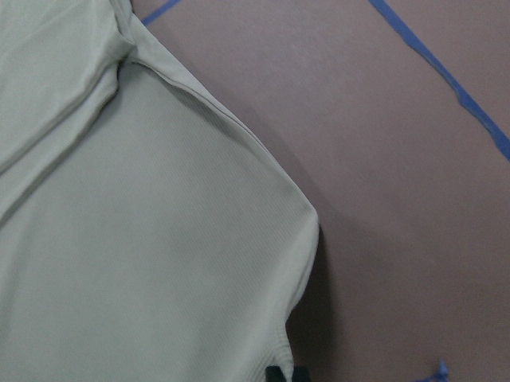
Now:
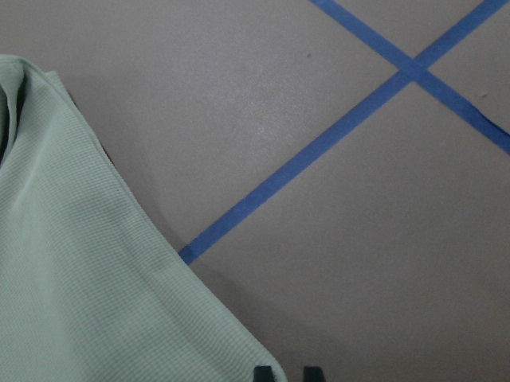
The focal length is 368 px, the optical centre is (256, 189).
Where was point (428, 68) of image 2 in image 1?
out of view
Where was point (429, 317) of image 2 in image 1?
[271, 32]
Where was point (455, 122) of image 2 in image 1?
out of view
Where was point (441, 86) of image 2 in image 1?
out of view
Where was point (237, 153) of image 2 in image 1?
out of view
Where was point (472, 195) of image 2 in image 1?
out of view
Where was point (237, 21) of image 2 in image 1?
out of view
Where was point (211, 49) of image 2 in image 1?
out of view
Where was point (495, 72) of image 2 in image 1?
out of view
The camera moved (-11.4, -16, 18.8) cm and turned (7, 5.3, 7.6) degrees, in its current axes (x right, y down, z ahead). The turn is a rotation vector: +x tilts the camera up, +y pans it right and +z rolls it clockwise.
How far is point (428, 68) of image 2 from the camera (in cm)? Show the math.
Same point in image 1: out of view, so can't triangulate
Estimated depth: about 20.8 cm
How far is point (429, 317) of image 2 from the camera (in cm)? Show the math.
Same point in image 1: (271, 32)
Lens distortion: small
Corrected for the turn = (271, 32) rotated by (-7, -5.3, -7.6) degrees = (220, 84)
Disparity in y = 84 - 317 = -233 px
Pixels from centre = 84 - 189 = -105 px
Depth = (focal length * move down - pixels from centre * move ahead) / disparity = (368 * (-16) - (-105) * 18.8) / (-233) = (-5888 - (-1974)) / (-233) = -3914 / (-233) = 16.8 cm
